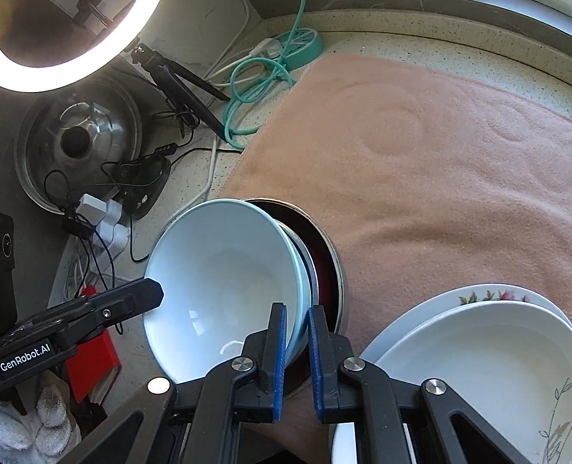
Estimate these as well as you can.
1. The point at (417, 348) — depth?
Seen from the camera, the point at (417, 348) lies at a depth of 5.1 inches.
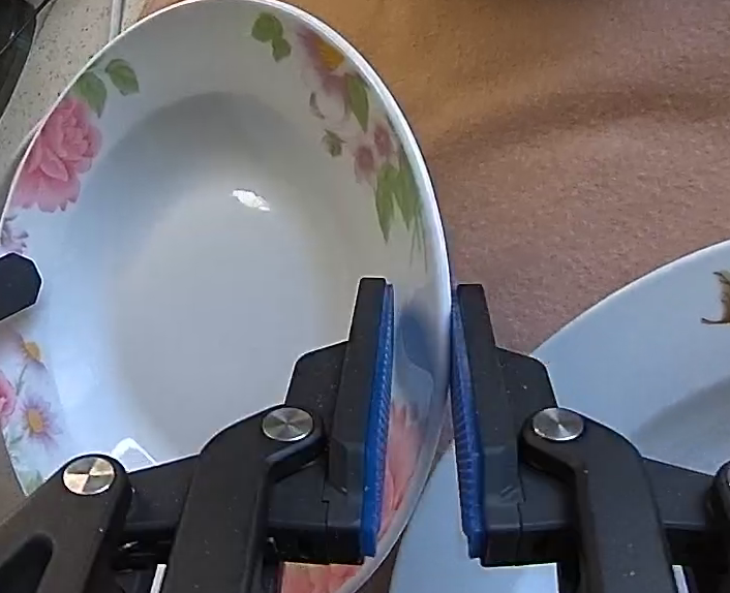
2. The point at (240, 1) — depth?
Seen from the camera, the point at (240, 1) lies at a depth of 5.9 inches.
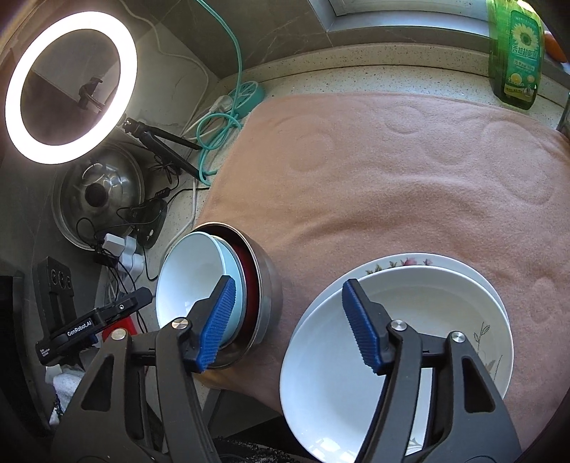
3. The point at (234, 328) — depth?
Seen from the camera, the point at (234, 328) lies at a depth of 6.1 inches.
